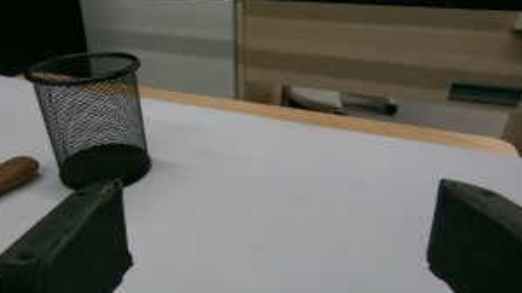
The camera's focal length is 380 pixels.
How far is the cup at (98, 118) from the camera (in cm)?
29.7
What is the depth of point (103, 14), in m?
1.63
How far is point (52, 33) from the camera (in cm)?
142.9
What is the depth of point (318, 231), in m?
0.28
